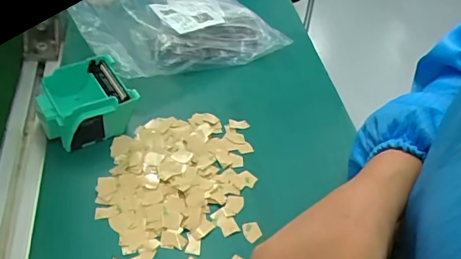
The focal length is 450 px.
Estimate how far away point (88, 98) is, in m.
0.395
